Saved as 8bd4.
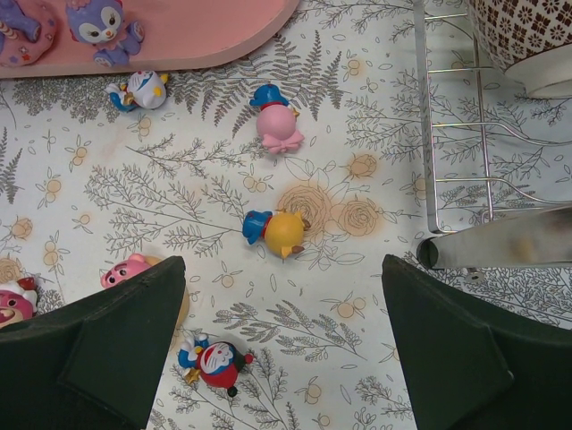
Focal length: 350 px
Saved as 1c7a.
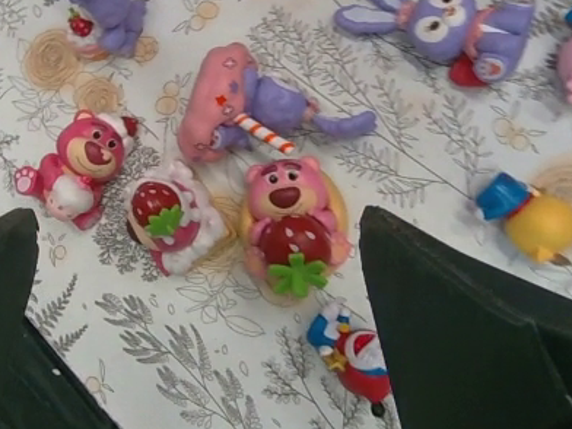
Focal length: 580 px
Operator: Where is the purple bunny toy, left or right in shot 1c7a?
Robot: right
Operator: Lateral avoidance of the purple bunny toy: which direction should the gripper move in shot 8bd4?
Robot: right
